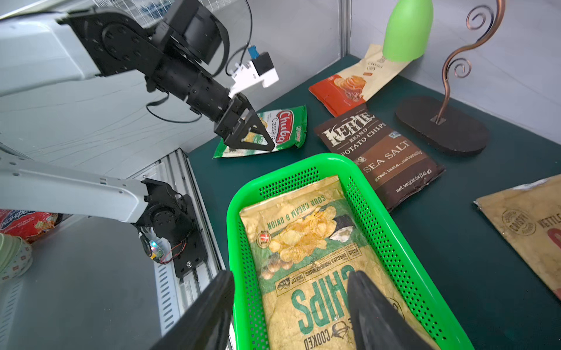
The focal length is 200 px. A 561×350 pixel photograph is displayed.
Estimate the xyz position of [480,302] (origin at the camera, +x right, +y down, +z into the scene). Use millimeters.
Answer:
(303, 194, 308)

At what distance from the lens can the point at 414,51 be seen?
1.266 feet

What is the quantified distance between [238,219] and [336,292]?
0.206 meters

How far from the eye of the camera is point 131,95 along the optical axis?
0.541 metres

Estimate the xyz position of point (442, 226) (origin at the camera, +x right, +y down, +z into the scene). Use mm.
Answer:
(300, 101, 381)

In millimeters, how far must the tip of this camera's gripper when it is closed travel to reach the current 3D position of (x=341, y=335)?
255

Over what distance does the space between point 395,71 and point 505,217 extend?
0.433m

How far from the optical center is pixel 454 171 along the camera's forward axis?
17.22 inches

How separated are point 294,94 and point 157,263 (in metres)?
0.648

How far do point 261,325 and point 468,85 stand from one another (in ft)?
2.264

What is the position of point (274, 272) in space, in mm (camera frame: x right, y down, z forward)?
(-21, 162, 333)

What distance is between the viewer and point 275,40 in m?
0.636

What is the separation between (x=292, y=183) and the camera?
0.428 metres

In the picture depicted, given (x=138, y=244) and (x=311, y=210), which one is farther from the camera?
(x=138, y=244)

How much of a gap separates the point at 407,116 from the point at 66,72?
0.653 m

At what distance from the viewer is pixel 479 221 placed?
0.371 m

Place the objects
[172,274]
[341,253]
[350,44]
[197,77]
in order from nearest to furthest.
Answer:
[197,77] → [341,253] → [172,274] → [350,44]

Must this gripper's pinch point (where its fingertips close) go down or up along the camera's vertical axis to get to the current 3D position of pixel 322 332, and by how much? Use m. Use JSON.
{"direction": "down", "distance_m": 0.165}

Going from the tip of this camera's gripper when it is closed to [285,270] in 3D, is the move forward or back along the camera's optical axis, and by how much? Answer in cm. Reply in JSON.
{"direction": "forward", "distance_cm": 23.6}

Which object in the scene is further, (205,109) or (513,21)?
(513,21)

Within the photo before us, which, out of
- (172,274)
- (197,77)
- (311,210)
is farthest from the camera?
(172,274)

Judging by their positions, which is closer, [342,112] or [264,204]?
[264,204]

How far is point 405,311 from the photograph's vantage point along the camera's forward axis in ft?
0.931

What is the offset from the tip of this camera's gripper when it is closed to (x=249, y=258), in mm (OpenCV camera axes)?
(-67, 97, 258)

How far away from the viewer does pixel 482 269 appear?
33.0 centimetres

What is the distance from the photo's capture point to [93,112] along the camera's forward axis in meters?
0.521

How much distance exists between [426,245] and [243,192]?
1.188 ft
